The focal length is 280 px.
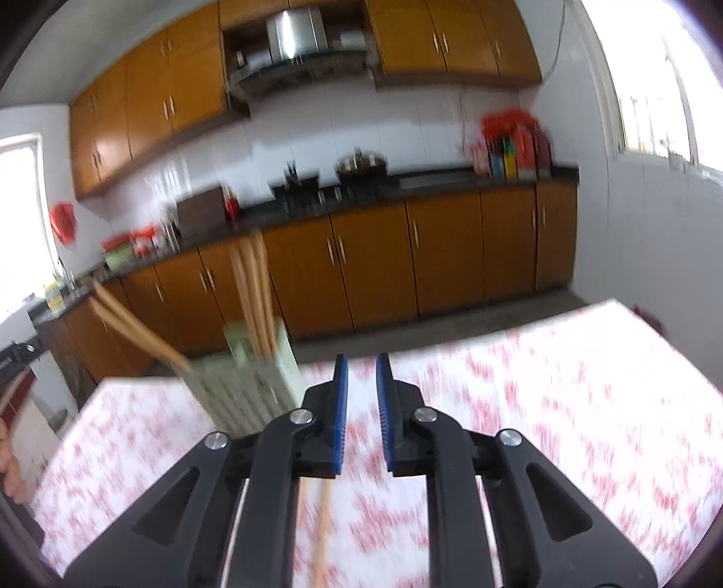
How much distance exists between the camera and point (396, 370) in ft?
1.320

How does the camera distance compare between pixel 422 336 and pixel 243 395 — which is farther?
pixel 422 336

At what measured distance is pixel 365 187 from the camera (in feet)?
4.920

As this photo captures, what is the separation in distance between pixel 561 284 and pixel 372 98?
1.815 meters

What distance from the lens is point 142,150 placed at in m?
1.198

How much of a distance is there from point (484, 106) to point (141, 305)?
276.3 cm

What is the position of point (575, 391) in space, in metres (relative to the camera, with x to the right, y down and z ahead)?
(0.289, 0.129, 0.273)

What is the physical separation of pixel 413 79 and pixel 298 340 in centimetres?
176.6

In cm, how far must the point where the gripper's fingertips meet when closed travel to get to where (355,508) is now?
19.6

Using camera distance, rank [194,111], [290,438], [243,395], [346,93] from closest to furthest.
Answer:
[290,438] < [243,395] < [194,111] < [346,93]

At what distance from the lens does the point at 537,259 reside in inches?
56.18

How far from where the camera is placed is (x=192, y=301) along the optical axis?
56.66 inches

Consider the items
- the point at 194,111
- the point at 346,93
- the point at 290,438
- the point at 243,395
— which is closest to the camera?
the point at 290,438

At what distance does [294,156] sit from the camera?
5.422 feet

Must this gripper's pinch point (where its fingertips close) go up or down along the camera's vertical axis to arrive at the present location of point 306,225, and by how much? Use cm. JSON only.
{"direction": "up", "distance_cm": 37.9}

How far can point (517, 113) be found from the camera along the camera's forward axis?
4.563 ft

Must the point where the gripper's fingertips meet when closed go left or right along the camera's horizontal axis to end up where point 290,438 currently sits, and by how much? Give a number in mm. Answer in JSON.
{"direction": "left", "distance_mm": 20}

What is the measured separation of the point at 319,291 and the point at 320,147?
97.4 centimetres

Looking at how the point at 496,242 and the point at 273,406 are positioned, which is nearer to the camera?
the point at 273,406

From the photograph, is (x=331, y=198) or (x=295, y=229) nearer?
(x=295, y=229)

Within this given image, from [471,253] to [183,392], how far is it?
1.416 metres

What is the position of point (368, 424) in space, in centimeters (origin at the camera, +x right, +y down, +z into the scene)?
(1.0, 16.0, 32.0)

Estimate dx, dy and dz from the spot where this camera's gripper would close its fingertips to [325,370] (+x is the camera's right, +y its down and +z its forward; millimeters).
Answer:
(-56, 82, 298)

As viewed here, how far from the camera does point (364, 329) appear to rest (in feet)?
5.208

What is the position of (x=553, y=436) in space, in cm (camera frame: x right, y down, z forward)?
(22.2, 16.2, 23.1)

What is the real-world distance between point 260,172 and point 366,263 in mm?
1018

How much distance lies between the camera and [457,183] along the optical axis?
1362mm
